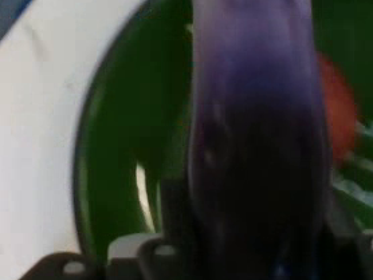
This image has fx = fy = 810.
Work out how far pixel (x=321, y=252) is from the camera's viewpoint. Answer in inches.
about 6.2 inches

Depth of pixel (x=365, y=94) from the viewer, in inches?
about 14.6 inches

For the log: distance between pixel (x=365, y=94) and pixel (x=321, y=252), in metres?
about 0.222 metres

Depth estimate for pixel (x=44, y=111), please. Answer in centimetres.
about 40.9 centimetres

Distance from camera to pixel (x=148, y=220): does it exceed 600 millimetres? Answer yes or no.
no

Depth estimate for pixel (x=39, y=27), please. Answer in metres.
about 0.420 metres

